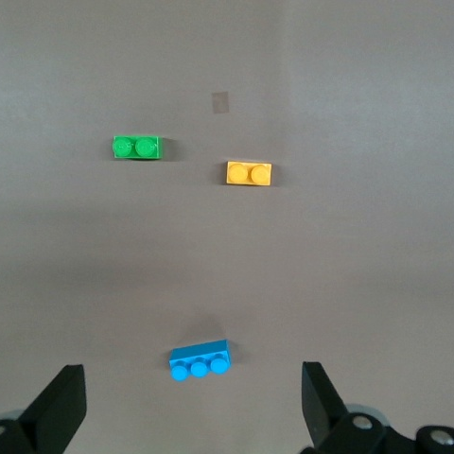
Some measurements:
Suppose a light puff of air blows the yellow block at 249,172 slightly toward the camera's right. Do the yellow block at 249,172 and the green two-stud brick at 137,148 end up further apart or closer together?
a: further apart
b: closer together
a
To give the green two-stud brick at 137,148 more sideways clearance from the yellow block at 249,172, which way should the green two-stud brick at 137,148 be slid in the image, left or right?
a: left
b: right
a
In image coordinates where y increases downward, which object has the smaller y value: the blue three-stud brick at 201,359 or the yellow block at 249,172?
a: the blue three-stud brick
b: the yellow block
b
